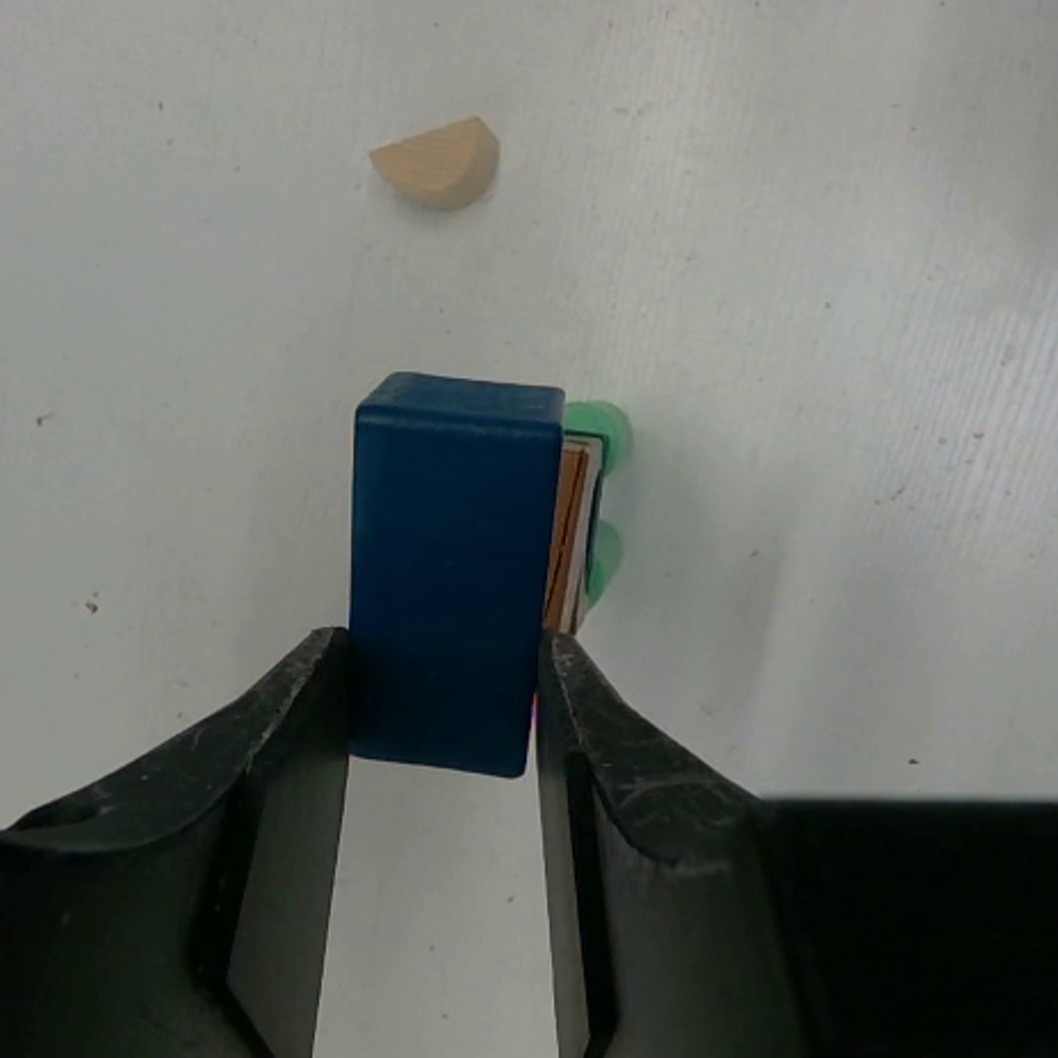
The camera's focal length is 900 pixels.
What gripper opening do I need for the blue block? -> 0.029 metres
how long is the blue block -> 0.061 metres
